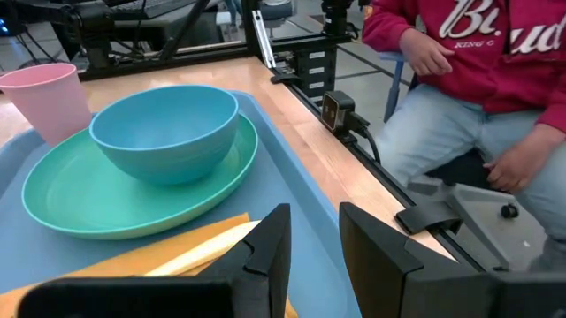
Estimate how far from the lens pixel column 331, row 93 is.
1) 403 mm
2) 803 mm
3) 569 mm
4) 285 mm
1
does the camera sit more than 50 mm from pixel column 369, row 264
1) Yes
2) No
1
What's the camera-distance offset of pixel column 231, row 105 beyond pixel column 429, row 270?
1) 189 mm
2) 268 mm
2
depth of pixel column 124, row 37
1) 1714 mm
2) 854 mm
2
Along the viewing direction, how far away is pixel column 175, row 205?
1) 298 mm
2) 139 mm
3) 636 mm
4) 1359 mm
1
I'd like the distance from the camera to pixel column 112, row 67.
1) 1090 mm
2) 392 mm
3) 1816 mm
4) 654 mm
4
